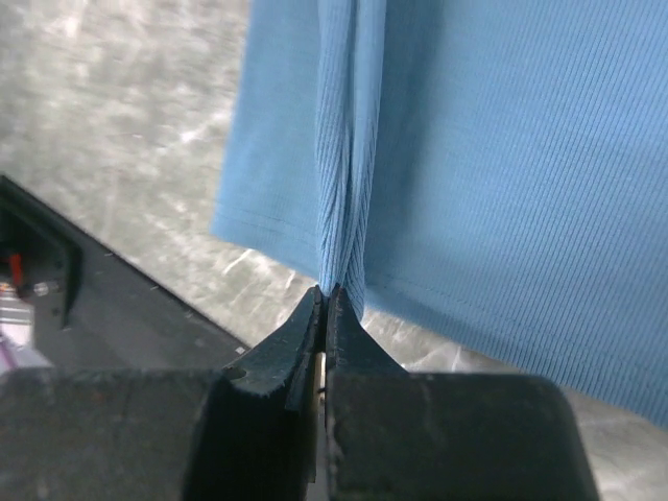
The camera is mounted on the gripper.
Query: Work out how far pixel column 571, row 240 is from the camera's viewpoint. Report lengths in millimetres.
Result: 138
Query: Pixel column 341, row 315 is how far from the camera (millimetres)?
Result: 113
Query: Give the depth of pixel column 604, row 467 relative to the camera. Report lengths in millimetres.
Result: 149
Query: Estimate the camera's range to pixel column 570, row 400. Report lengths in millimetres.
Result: 150
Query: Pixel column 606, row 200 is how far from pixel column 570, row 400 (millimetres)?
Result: 74
